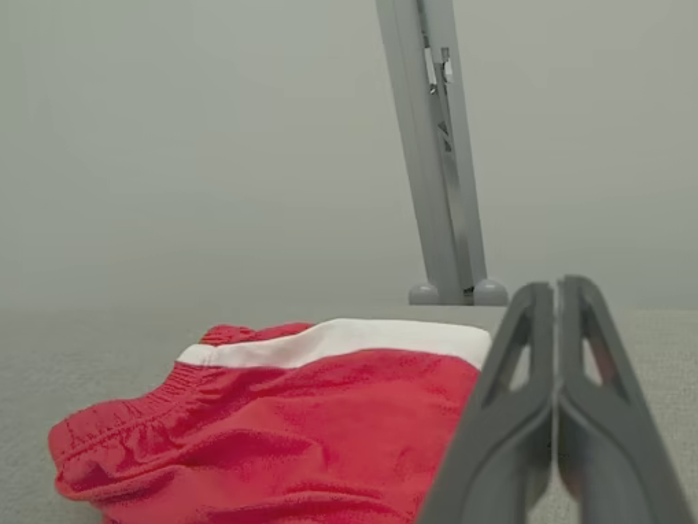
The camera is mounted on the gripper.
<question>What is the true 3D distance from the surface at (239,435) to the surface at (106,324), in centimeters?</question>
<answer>~28.5cm</answer>
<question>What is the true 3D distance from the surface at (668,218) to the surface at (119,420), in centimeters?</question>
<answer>~52.6cm</answer>
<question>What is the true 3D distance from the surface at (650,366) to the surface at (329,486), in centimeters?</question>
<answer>~18.4cm</answer>
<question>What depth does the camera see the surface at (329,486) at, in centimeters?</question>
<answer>~27.9cm</answer>
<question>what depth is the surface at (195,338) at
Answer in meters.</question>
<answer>~0.503m</answer>
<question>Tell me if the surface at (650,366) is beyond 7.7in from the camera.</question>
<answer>Yes</answer>
